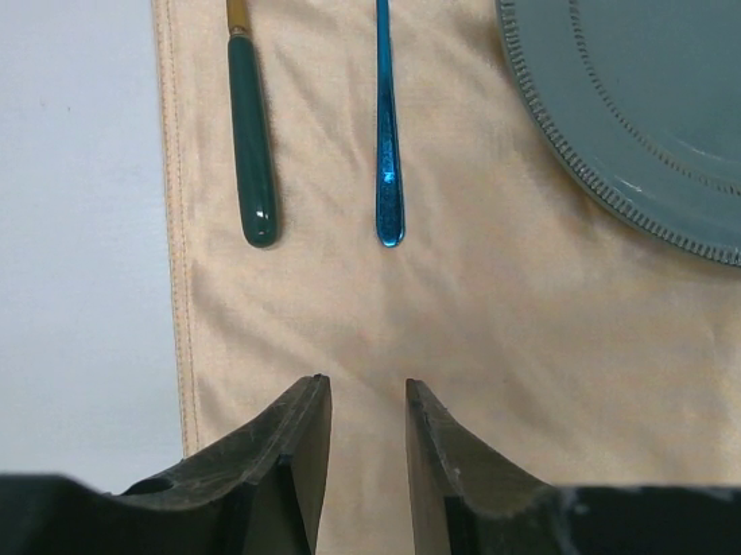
Q1. Tell me how wide the green handle at (256, 174) is. Answer in centimeters.
A1. 1.4 cm wide.

Q2. Work out how far the green handle at (256, 174) is from the blue handle at (391, 194). Answer in centimeters.
A2. The distance is about 5.3 cm.

Q3. What does the green handle at (256, 174) measure lengthwise, in centimeters?
A3. It measures roughly 8.3 cm.

